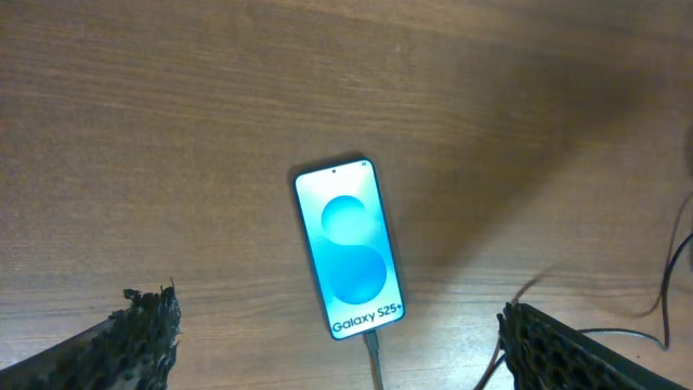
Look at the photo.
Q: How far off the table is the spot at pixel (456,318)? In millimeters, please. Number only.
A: 0
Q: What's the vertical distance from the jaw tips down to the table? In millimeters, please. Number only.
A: 227
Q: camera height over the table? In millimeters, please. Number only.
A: 318
